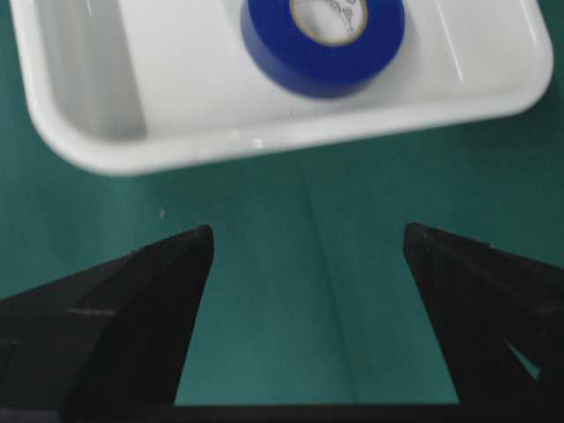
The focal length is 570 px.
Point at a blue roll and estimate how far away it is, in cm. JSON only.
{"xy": [323, 40], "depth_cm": 26.6}
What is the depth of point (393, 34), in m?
0.266
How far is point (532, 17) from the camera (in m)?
0.260
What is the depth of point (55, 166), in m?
0.239
